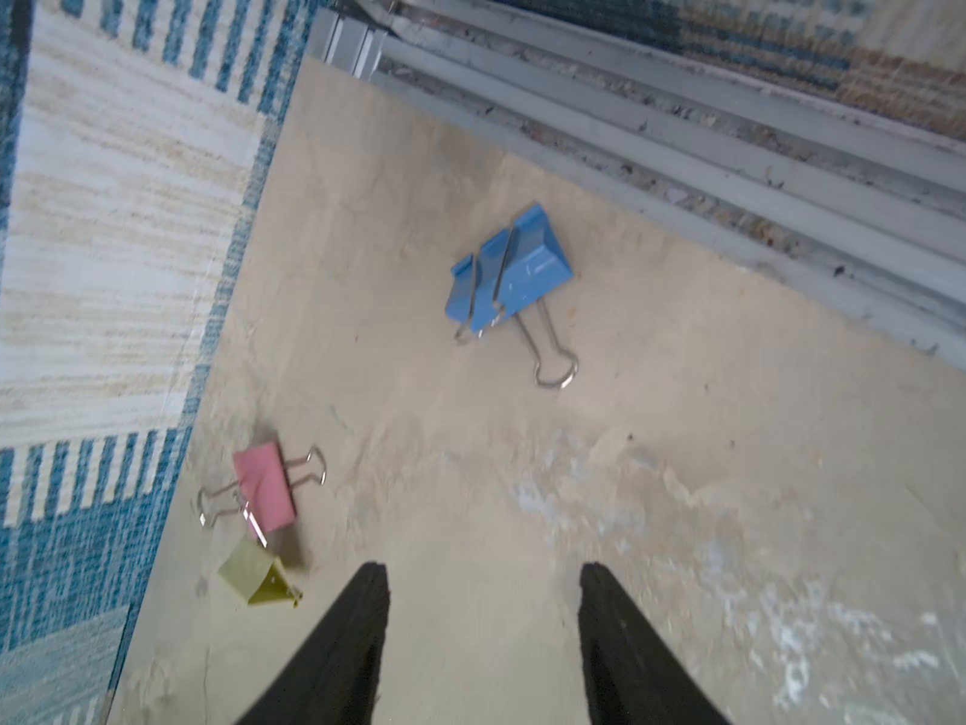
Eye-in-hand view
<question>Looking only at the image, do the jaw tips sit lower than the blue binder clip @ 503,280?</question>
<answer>yes</answer>
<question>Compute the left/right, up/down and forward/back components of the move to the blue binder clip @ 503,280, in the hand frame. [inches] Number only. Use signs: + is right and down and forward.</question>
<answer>[0.3, -1.6, 4.0]</answer>
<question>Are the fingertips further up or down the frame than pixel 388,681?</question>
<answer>up</answer>
